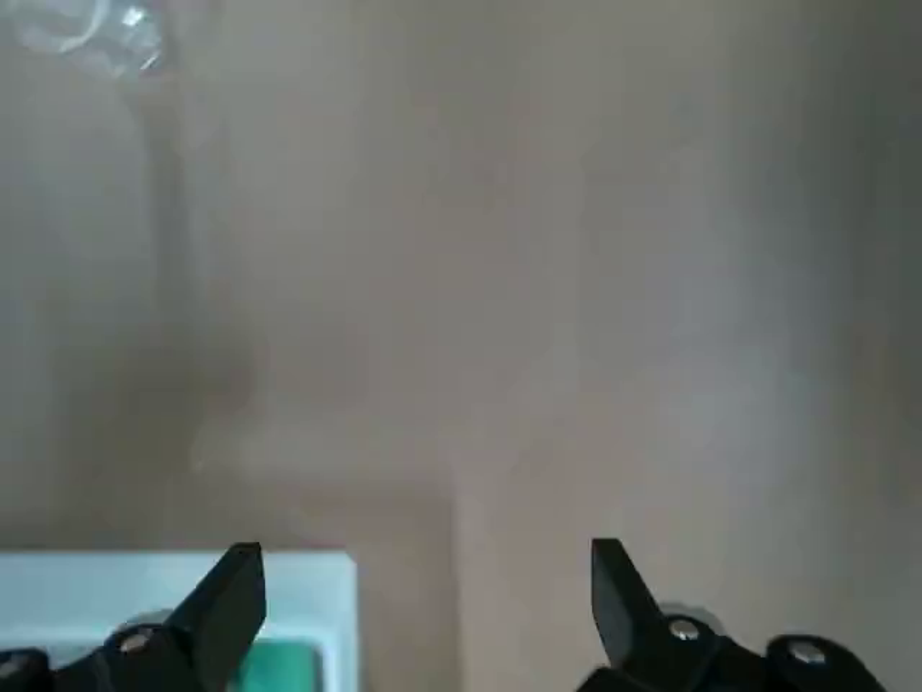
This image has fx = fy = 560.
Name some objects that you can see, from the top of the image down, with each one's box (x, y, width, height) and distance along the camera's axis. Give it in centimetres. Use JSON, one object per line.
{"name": "clear plastic bottle", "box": [6, 0, 168, 79], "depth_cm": 32.1}
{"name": "white plastic tray", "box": [0, 552, 359, 140], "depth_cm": 34.7}

